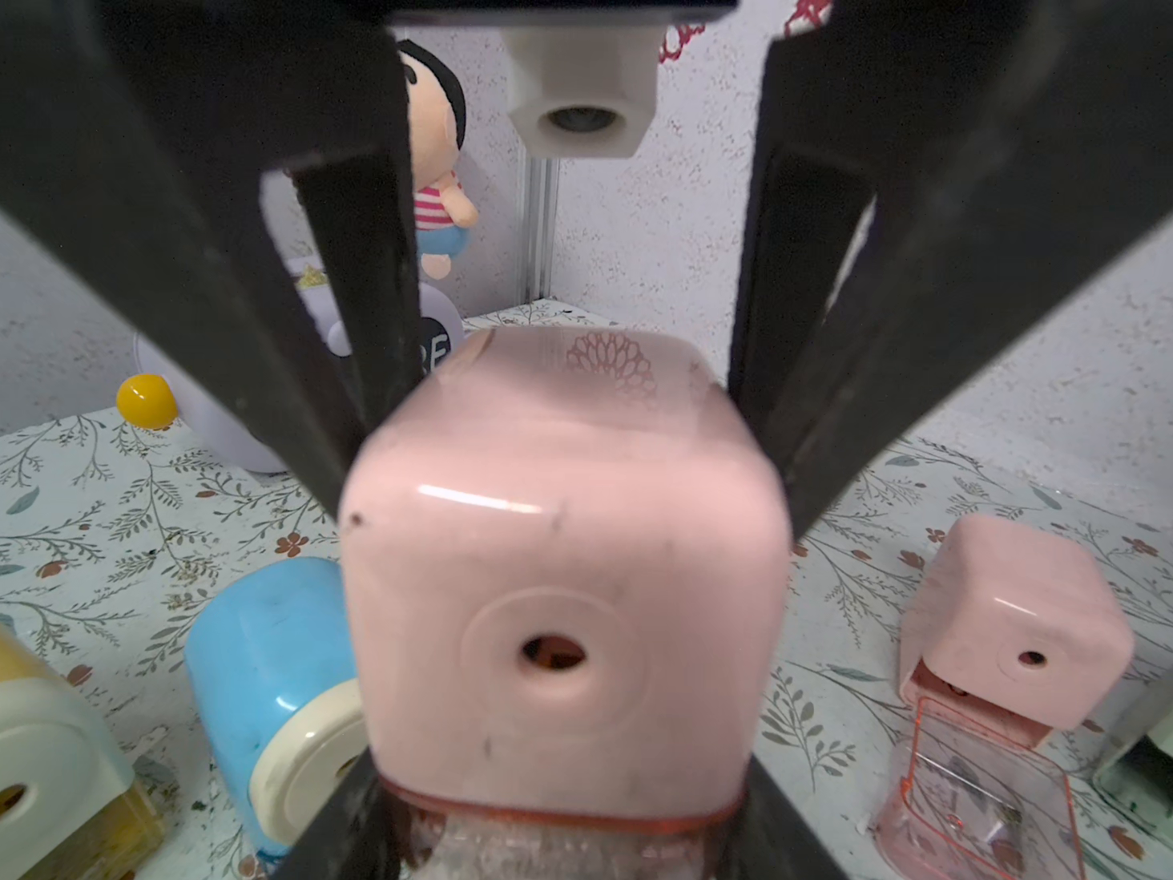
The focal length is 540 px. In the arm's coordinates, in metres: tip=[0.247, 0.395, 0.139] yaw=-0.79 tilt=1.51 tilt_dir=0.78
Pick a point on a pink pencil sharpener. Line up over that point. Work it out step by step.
Pink pencil sharpener: at (566, 515)
Where the gripper would land: (561, 778)
Offset right in the picture ≈ -0.001 m
Offset up in the picture ≈ -0.010 m (measured parallel to the ground, though from here the point appears above the landing spot)
Picture right, in the arm's axes = (cos(yaw), sin(yaw)) = (cos(-0.79), sin(-0.79)) = (0.704, -0.710)
Picture up, in the arm's axes = (-sin(yaw), cos(yaw)) = (0.710, 0.704)
Move = offset right × picture right + offset up × picture up = -0.001 × (0.704, -0.710) + (-0.010) × (0.710, 0.704) = (-0.008, -0.006) m
New position = tip + move = (0.247, 0.395) + (-0.008, -0.006) = (0.239, 0.389) m
Distance to move = √((-0.008)² + (-0.006)²) = 0.010 m
Lined up to begin with (within 0.02 m)? 0.010 < 0.02, so yes
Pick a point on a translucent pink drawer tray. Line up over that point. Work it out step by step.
Translucent pink drawer tray: at (977, 826)
Where the gripper would land: (561, 778)
Offset right in the picture ≈ 0.172 m
Offset up in the picture ≈ 0.064 m (measured parallel to the ground, though from here the point appears below the landing spot)
Picture right, in the arm's axes = (cos(yaw), sin(yaw)) = (cos(-0.79), sin(-0.79)) = (0.704, -0.710)
Picture up, in the arm's axes = (-sin(yaw), cos(yaw)) = (0.710, 0.704)
Move = offset right × picture right + offset up × picture up = 0.172 × (0.704, -0.710) + 0.064 × (0.710, 0.704) = (0.167, -0.077) m
New position = tip + move = (0.247, 0.395) + (0.167, -0.077) = (0.414, 0.318) m
Distance to move = √(0.167² + (-0.077)²) = 0.184 m
Lined up to begin with (within 0.02 m)? 0.184 ≥ 0.02, so no
